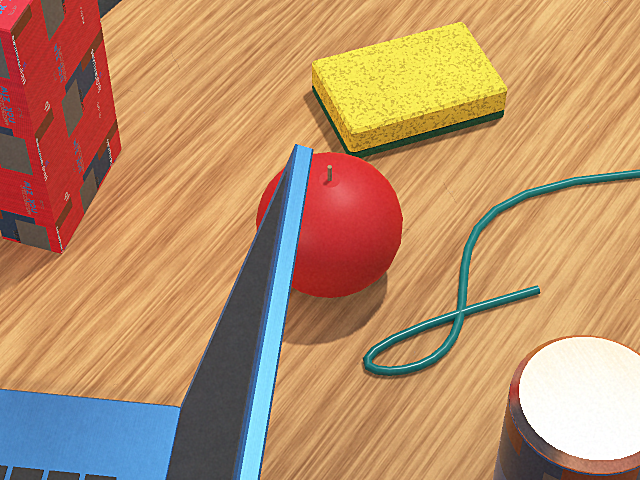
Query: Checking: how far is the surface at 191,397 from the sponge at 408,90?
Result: 275 millimeters
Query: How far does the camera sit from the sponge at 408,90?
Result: 870 millimeters
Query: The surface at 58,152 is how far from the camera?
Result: 779 millimeters
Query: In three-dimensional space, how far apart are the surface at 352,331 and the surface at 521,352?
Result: 95 millimeters
